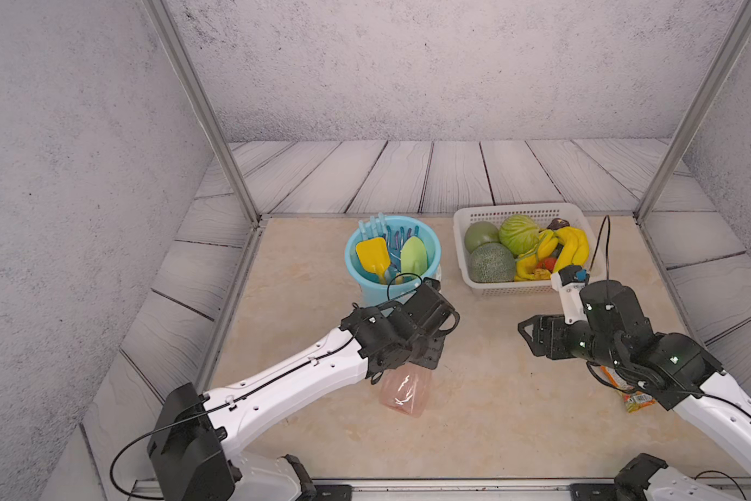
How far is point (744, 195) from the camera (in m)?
0.88
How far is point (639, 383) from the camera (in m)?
0.50
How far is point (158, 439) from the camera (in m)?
0.44
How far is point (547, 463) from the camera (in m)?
0.80
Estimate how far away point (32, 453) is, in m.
0.57
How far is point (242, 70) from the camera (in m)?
0.94
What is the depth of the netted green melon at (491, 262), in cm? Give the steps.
Edge pixels: (491, 242), (491, 282)
Physical size ≈ 9.7 cm
Apparent size = 282 - 242 = 40 px
Focal length ≈ 410 px
Depth = focal length * physical size / apparent size = 410 * 9.7 / 40 = 99.4 cm
